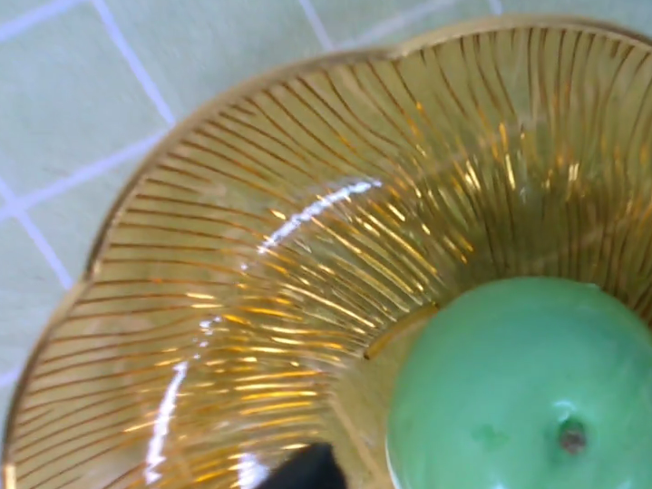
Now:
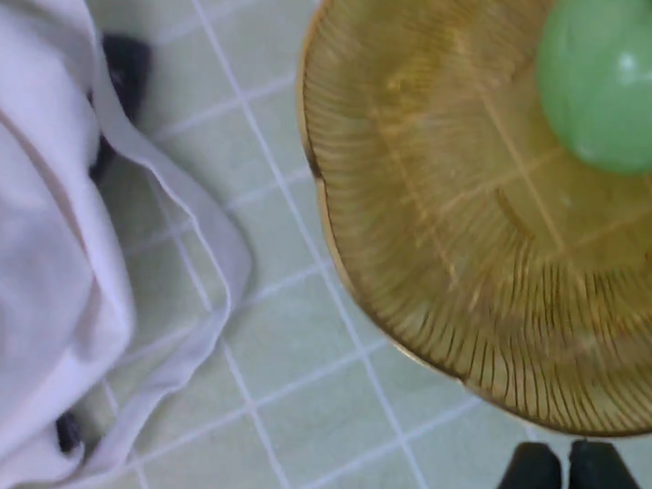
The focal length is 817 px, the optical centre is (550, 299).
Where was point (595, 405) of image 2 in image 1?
out of view
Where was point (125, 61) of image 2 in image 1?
out of view
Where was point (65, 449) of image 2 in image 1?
out of view
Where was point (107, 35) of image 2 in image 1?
out of view
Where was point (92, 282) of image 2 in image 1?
out of view
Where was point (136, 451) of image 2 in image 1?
out of view
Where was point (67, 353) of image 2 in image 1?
out of view
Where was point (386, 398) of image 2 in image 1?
out of view
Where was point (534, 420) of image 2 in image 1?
out of view
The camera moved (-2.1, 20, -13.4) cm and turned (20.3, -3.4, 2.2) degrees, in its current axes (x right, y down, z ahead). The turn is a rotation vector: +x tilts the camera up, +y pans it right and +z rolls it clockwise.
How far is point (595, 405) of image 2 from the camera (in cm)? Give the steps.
In image 1: out of view, so can't triangulate
Depth ≈ 31.7 cm
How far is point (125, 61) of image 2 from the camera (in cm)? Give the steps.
In image 1: out of view, so can't triangulate
Depth ≈ 34.7 cm
